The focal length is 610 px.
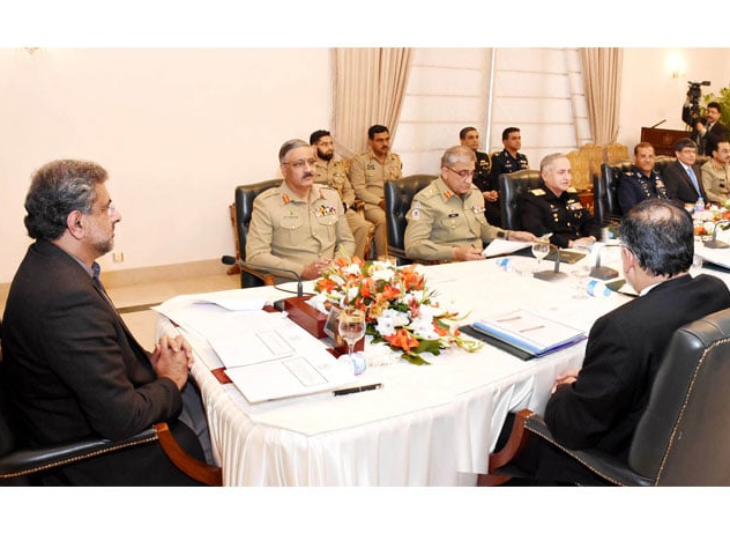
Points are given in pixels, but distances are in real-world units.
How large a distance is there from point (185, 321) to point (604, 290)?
1.73 metres

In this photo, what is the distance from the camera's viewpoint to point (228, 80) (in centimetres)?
554

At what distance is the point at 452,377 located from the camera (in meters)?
1.77

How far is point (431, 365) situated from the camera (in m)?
1.85

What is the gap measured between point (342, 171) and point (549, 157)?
2.45 metres

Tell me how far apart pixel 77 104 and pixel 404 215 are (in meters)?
3.05

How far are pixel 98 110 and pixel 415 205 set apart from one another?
3.06 meters

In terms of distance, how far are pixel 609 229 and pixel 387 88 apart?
11.2 ft

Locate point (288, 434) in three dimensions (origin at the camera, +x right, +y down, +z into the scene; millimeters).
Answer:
(-184, 383, 1452)

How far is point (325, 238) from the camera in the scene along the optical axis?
11.8 feet

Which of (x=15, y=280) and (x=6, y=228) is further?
(x=6, y=228)

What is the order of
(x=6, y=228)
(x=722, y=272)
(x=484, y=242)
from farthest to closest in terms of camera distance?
(x=6, y=228), (x=484, y=242), (x=722, y=272)

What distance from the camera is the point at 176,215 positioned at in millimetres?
5601

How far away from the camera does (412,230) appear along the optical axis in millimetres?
3697

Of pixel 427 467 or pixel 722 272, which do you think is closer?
pixel 427 467

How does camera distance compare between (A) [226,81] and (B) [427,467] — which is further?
(A) [226,81]

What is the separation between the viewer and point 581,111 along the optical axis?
8.23 metres

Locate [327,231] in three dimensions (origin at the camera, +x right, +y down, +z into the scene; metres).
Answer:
(-0.22, -0.25, 3.60)

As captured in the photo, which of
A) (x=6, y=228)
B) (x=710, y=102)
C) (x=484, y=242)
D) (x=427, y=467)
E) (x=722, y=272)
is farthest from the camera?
(x=710, y=102)

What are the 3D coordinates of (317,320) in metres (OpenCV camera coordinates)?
(-0.16, 0.16, 2.02)

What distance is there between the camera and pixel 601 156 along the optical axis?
8253 millimetres

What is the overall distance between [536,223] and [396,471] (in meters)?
2.79

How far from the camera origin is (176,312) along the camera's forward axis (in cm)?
231
